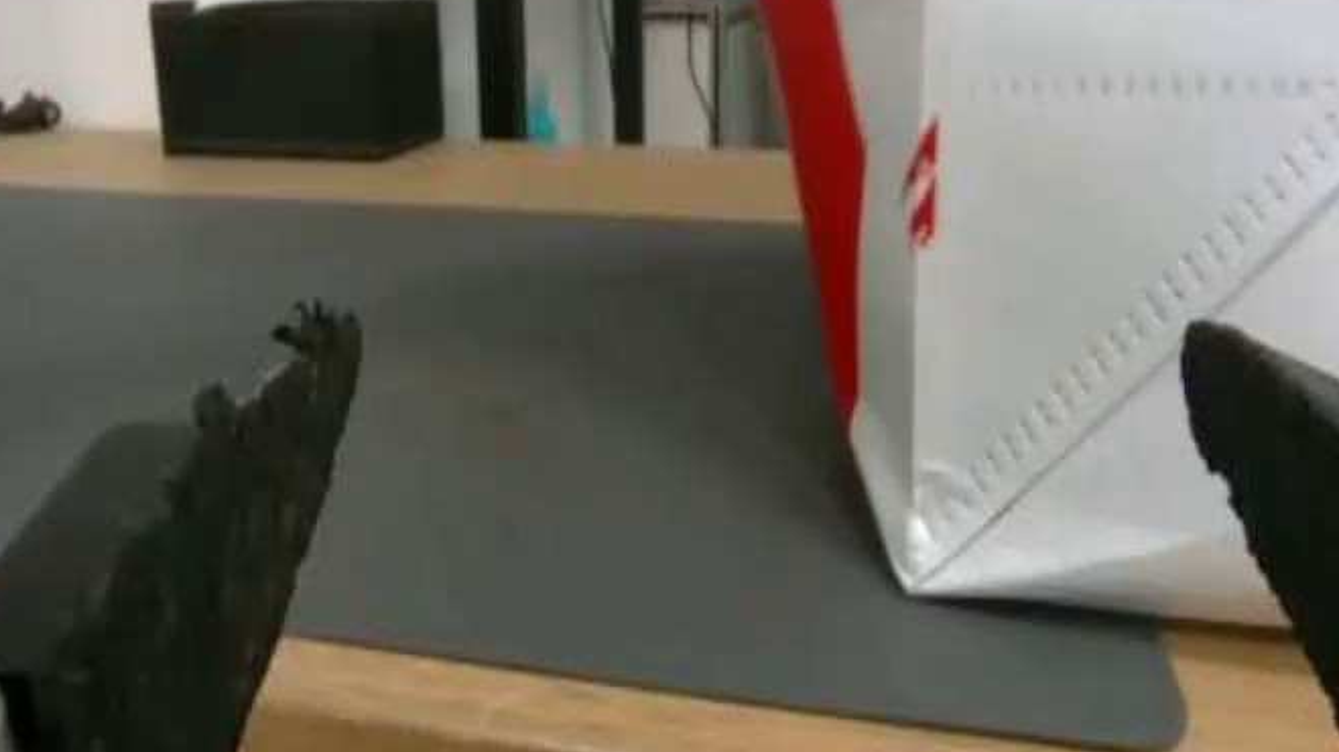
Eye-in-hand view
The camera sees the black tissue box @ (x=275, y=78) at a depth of 79cm.
